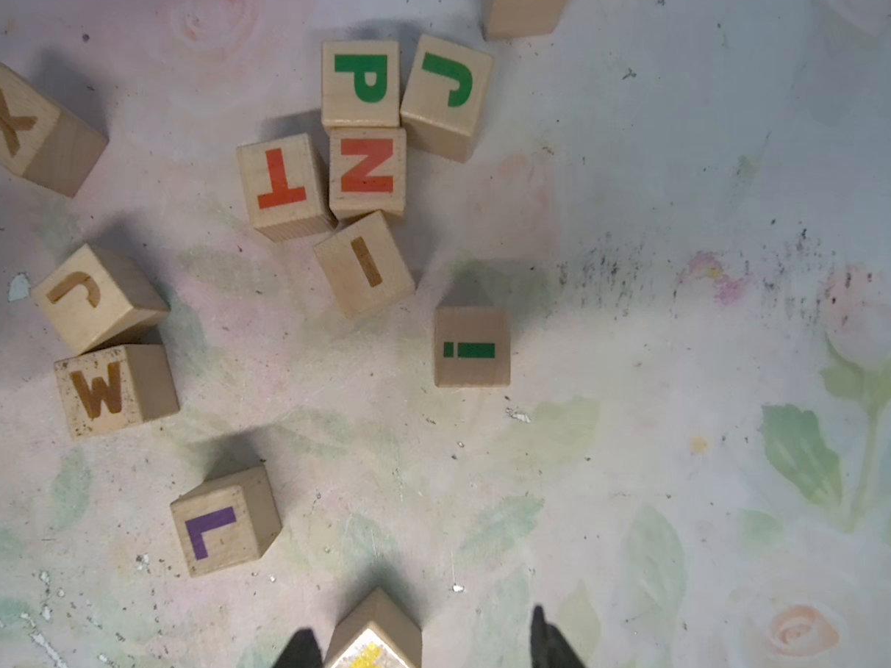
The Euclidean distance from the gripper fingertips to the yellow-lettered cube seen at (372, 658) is 12.2 cm.
